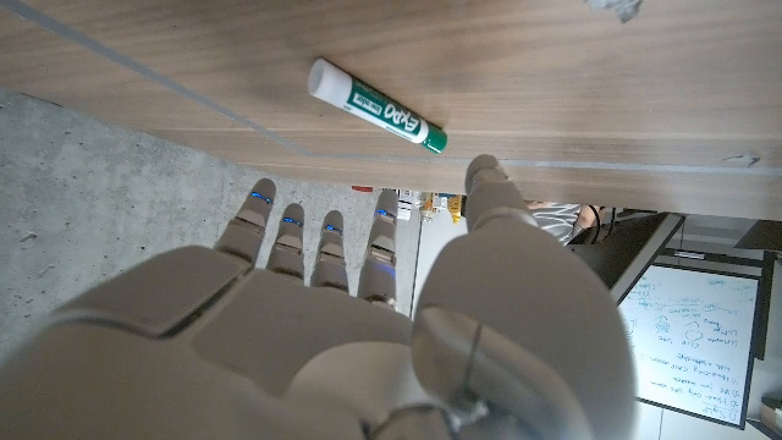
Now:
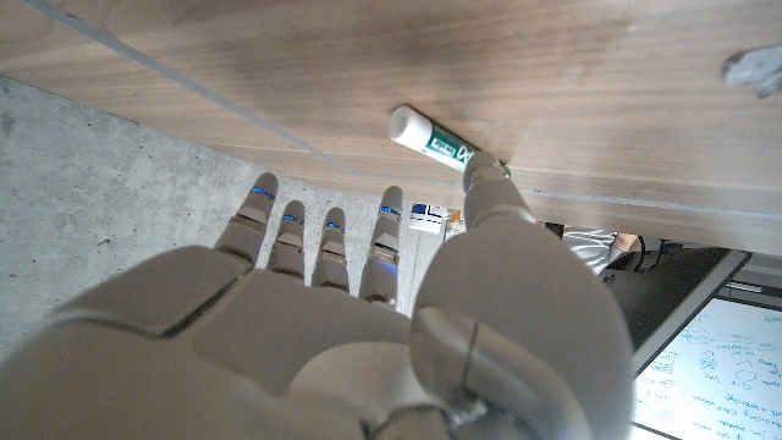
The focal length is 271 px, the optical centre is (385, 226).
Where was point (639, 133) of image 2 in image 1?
[542, 77]
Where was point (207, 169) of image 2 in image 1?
[151, 158]
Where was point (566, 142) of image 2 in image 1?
[484, 94]
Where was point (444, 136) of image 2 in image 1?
[367, 92]
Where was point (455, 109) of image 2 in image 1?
[373, 60]
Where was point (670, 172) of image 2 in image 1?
[585, 124]
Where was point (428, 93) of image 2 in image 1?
[336, 40]
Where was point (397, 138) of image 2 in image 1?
[315, 93]
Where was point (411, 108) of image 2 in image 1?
[326, 61]
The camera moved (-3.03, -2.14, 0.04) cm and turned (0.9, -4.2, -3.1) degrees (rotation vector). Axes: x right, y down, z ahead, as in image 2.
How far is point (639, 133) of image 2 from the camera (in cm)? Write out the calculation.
Same point in image 1: (542, 77)
Lens distortion: small, but non-square pixels can throw off triangulation
Depth ≈ 13.2 cm
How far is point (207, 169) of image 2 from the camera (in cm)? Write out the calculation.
Same point in image 1: (151, 158)
Lens distortion: small
Corrected for the turn = (151, 158) rotated by (-0.9, 4.2, 3.1) degrees = (188, 155)
Disparity in x = 188 − 207 = -19 px
Pixels from centre = 188 − 385 = -197 px
Depth = (focal length × move right − pixels from centre × move ahead) / disparity = (271 × (-3.03) − (-197) × 0.04) / (-19) = (-821.13 − (-7.88)) / (-19) = -813.25 / (-19) = 42.8 cm
